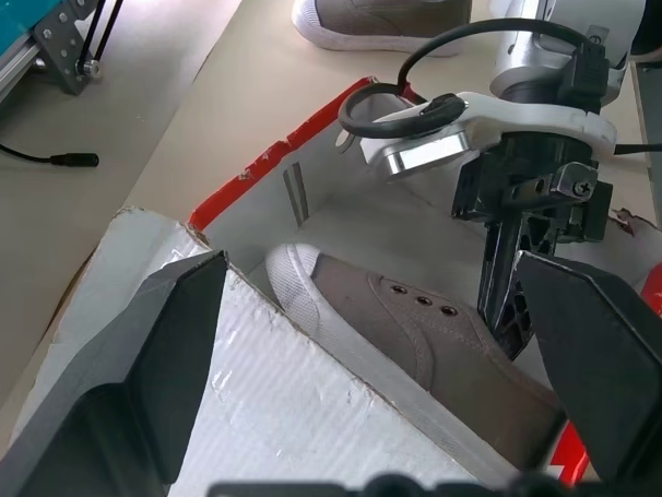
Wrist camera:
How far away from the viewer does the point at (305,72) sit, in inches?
Approx. 15 in.
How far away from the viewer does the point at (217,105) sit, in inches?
Approx. 15 in.
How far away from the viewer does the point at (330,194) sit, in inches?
Approx. 12 in.
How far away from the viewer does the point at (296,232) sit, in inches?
Approx. 12 in.
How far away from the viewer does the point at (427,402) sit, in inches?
Approx. 7 in.
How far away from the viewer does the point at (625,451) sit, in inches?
Approx. 3 in.
